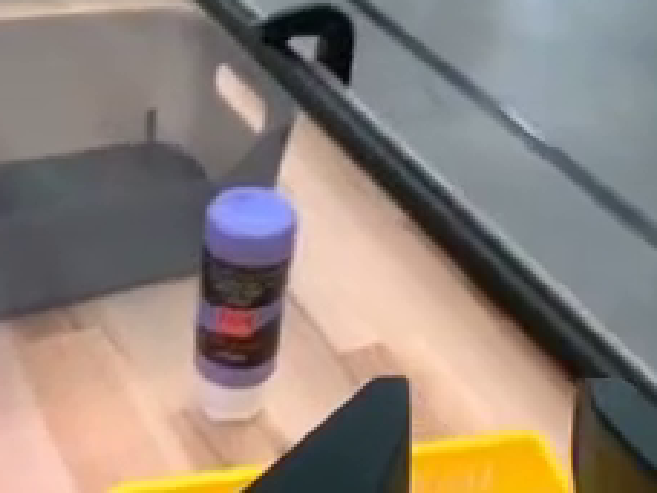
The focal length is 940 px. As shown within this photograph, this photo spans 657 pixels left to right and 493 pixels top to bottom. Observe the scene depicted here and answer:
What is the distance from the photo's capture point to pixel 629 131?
267.9 centimetres

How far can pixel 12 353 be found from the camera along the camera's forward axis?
0.41 meters

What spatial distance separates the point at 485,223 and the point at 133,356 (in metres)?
0.21

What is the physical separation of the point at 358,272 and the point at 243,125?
0.10 m

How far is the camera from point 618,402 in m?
0.09

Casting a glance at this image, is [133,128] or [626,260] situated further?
[626,260]

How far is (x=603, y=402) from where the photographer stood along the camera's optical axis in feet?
0.30

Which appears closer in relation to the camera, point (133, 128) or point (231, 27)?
point (133, 128)

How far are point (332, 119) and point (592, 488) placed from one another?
524mm

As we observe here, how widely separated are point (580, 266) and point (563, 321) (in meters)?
1.70

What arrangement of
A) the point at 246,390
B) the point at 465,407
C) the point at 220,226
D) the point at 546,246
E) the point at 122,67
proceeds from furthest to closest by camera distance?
the point at 546,246 → the point at 122,67 → the point at 465,407 → the point at 246,390 → the point at 220,226

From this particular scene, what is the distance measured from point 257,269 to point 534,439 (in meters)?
0.12

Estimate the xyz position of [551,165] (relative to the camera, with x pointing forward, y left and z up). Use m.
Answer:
(2.447, -0.594, 0.214)

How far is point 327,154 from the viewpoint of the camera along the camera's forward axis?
587 mm

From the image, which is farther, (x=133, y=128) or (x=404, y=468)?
(x=133, y=128)

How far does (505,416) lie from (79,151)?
11.19 inches

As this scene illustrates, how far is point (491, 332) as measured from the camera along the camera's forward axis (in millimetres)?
469

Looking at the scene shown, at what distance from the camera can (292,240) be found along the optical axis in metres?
0.35

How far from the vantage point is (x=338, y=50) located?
0.69 m

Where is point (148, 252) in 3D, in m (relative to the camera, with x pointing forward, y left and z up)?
(0.445, 0.083, -0.003)

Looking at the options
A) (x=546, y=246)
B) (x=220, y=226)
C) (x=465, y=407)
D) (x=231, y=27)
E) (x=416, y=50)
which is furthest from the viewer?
(x=416, y=50)

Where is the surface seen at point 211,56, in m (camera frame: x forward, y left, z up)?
(0.523, 0.063, 0.104)

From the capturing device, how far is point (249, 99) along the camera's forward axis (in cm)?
49.7
